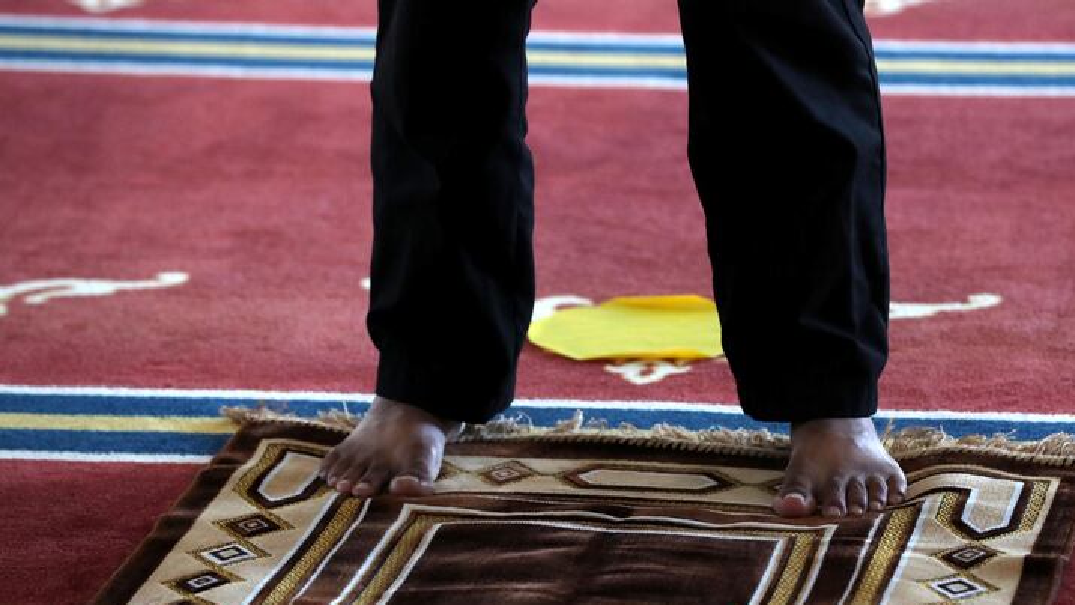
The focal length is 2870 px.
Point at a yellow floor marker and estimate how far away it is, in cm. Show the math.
Location: (633, 330)
Edges: (529, 333), (717, 327)
Size in the image = sqrt((717 - 529)^2 + (333 - 327)^2) = 188 px
Real size: about 16.8 cm
Depth = focal length * real size / size in the image = 2870 * 16.8 / 188 = 256.5 cm
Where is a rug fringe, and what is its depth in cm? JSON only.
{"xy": [714, 435], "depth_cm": 228.9}
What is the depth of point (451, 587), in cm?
206.6
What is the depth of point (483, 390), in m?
2.258
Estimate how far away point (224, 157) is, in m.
3.133
